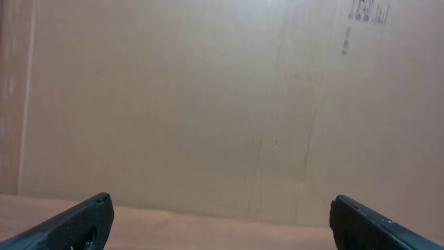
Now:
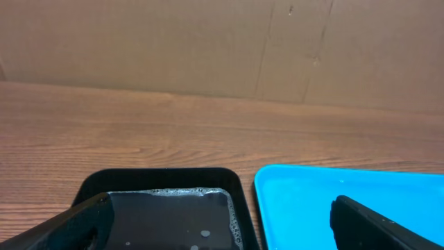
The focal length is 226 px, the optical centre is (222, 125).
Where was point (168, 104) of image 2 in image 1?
[165, 225]
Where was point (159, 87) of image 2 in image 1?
[159, 206]
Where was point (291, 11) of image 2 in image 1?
[276, 144]
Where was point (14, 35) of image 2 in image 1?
[41, 158]
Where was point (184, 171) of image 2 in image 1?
out of view
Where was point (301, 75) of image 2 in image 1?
[290, 196]
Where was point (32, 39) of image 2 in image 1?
[55, 161]
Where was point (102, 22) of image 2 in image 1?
[118, 149]
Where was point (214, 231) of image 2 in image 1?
out of view
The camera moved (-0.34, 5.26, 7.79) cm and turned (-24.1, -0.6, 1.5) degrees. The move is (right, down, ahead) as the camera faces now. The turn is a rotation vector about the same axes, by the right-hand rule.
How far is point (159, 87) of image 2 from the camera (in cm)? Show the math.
In image 1: (159, 206)
Lens distortion: small
With the camera's turn undone = (159, 206) rotated by (24.1, 0.6, -1.5) degrees = (166, 109)
Shift in y = 109 - 87 = 22 px
Pixels from centre = 109 - 125 = -16 px
Depth = (focal length * move down - pixels from centre * move ahead) / shift = (226 * 5.26 - (-16) * 7.79) / 22 = (1188.76 - (-124.64)) / 22 = 1313.4 / 22 = 59.7 cm
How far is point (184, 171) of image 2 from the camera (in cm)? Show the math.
In image 1: out of view, so can't triangulate
Estimated depth ~ 29.7 cm
